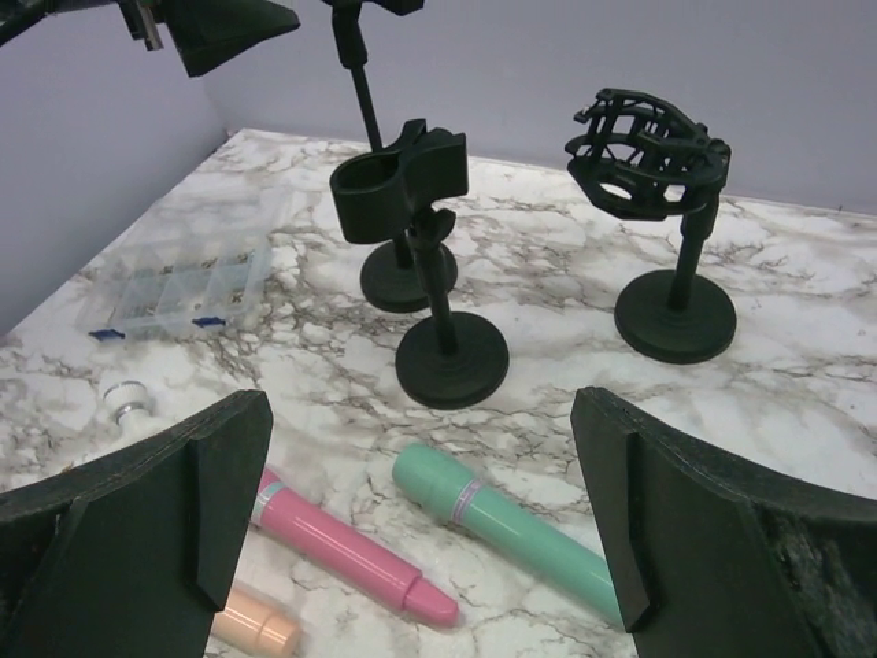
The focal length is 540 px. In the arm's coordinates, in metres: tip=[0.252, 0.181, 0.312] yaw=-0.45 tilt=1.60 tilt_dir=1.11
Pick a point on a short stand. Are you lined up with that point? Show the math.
Short stand: at (439, 303)
Where the gripper would land if it went straight down: (500, 644)
Offset right in the picture ≈ -0.026 m
Offset up in the picture ≈ 0.237 m
Picture right, in the arm's axes = (cos(yaw), sin(yaw)) = (cos(-0.45), sin(-0.45)) = (0.900, -0.435)
Picture up, in the arm's axes = (-sin(yaw), cos(yaw)) = (0.435, 0.900)
Move = offset right · picture right + offset up · picture up = -0.026 · (0.900, -0.435) + 0.237 · (0.435, 0.900) = (0.080, 0.225) m
Target = tip + move = (0.252, 0.181) + (0.080, 0.225) = (0.332, 0.406) m
Distance to move = √(0.080² + 0.225²) = 0.239 m
Lined up (within 0.02 m)? 0.239 ≥ 0.02, so no
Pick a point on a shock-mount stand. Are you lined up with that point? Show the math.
Shock-mount stand: at (651, 152)
Where the gripper would land if it went straight down: (500, 644)
Offset right in the picture ≈ 0.133 m
Offset up in the picture ≈ 0.232 m
Picture right, in the arm's axes = (cos(yaw), sin(yaw)) = (cos(-0.45), sin(-0.45)) = (0.900, -0.435)
Picture up, in the arm's axes = (-sin(yaw), cos(yaw)) = (0.435, 0.900)
Move = offset right · picture right + offset up · picture up = 0.133 · (0.900, -0.435) + 0.232 · (0.435, 0.900) = (0.221, 0.151) m
Target = tip + move = (0.252, 0.181) + (0.221, 0.151) = (0.473, 0.332) m
Distance to move = √(0.221² + 0.151²) = 0.268 m
Lined up (within 0.02 m)? 0.268 ≥ 0.02, so no
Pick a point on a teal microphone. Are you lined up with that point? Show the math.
Teal microphone: at (500, 527)
Where the gripper would land if it went straight down: (500, 644)
Offset right in the picture ≈ 0.008 m
Offset up in the picture ≈ 0.068 m
Picture right, in the arm's axes = (cos(yaw), sin(yaw)) = (cos(-0.45), sin(-0.45)) = (0.900, -0.435)
Picture up, in the arm's axes = (-sin(yaw), cos(yaw)) = (0.435, 0.900)
Move = offset right · picture right + offset up · picture up = 0.008 · (0.900, -0.435) + 0.068 · (0.435, 0.900) = (0.037, 0.058) m
Target = tip + move = (0.252, 0.181) + (0.037, 0.058) = (0.289, 0.239) m
Distance to move = √(0.037² + 0.058²) = 0.069 m
Lined up (within 0.02 m)? 0.069 ≥ 0.02, so no
